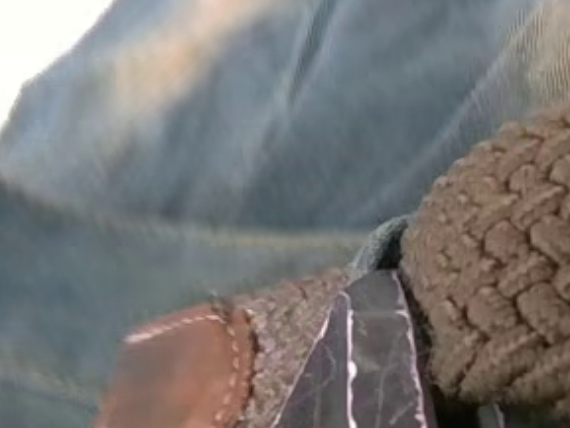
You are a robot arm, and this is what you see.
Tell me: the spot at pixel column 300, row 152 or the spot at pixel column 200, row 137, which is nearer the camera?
The spot at pixel column 300, row 152
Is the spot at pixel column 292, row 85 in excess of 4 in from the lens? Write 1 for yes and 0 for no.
1
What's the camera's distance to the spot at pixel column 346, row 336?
Approx. 2.8 in
